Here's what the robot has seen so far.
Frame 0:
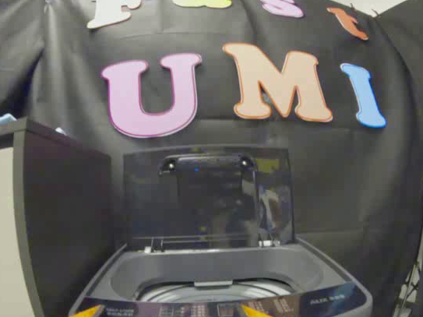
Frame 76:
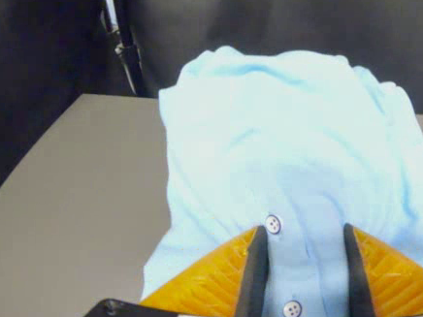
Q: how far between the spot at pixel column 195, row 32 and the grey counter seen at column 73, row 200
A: About 314 mm.
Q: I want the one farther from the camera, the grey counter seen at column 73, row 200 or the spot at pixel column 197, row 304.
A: The grey counter seen at column 73, row 200 is farther.
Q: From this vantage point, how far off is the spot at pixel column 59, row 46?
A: Around 333 mm.
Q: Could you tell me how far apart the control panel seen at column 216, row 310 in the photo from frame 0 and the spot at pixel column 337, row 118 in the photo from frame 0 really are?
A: Estimated: 750 mm.
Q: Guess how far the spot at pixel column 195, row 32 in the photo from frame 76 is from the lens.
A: Depth: 421 mm.
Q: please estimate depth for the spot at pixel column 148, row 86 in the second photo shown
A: I'd say 511 mm.
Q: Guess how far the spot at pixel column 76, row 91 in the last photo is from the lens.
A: Depth: 387 mm.
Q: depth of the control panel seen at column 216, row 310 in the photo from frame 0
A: Somewhere near 232 mm.
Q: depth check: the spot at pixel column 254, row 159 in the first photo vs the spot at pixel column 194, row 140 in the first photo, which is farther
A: The spot at pixel column 194, row 140 in the first photo sits farther back.
